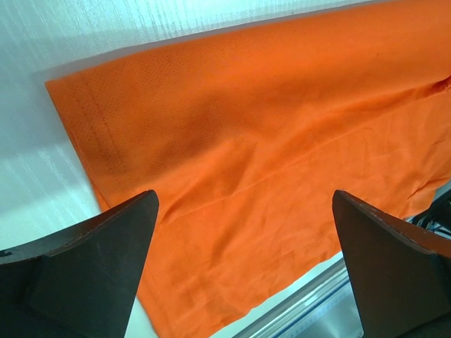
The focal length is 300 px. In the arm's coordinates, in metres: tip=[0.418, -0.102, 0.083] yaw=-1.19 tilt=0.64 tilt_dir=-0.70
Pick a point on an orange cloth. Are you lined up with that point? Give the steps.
Orange cloth: at (243, 123)
Where the gripper would land, going straight down: (191, 143)
Error right in the image ≈ 0.039 m
Error up in the image ≈ 0.003 m
Image right, in the arm's axes = (cos(yaw), sin(yaw)) = (cos(-1.19), sin(-1.19)) = (0.372, -0.928)
Image up, in the arm's axes = (-sin(yaw), cos(yaw)) = (0.928, 0.372)
Move = error right × image right + error up × image up = 0.039 × (0.372, -0.928) + 0.003 × (0.928, 0.372) = (0.017, -0.035) m
New position = tip + move = (0.418, -0.102) + (0.017, -0.035) = (0.435, -0.137) m
Length of the move = √(0.017² + (-0.035)²) = 0.039 m
Lined up (within 0.02 m)? 0.039 ≥ 0.02, so no
